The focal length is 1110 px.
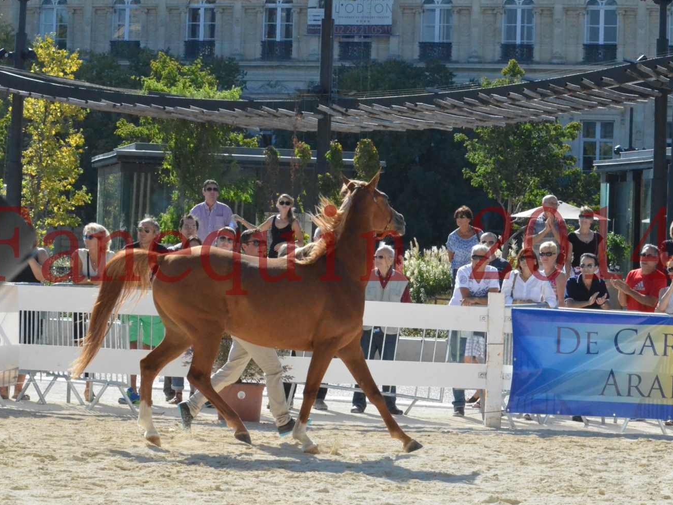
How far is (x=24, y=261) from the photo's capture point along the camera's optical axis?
7.30 feet

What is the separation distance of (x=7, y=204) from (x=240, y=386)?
24.6 ft

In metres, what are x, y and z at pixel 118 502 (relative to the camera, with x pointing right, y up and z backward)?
(-1.16, -1.33, -5.96)

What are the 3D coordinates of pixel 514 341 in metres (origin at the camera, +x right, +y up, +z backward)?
(1.60, -0.80, -9.92)

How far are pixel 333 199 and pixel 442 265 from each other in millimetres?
4527

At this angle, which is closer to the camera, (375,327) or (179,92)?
(375,327)

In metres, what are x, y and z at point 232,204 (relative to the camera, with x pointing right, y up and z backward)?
(-3.02, 1.40, -32.15)

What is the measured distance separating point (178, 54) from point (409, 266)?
145 feet

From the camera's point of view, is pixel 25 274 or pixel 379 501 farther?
pixel 25 274

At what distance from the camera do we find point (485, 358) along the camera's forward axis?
10.2 meters

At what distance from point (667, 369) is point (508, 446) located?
207cm

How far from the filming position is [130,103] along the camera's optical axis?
676 inches

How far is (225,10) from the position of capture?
199 ft

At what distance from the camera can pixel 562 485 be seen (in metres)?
6.78

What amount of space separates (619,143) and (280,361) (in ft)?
156

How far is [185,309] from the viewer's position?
8.12 m

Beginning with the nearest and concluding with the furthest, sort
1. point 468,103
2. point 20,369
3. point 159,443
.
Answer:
point 159,443, point 20,369, point 468,103

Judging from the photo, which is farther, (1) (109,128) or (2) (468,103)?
(1) (109,128)

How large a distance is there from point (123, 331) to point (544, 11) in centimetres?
5110

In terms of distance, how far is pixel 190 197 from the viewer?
30164mm

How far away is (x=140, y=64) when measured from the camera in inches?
2229

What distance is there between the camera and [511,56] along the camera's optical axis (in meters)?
58.8

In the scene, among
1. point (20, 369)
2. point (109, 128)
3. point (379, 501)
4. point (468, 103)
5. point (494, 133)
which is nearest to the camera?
point (379, 501)
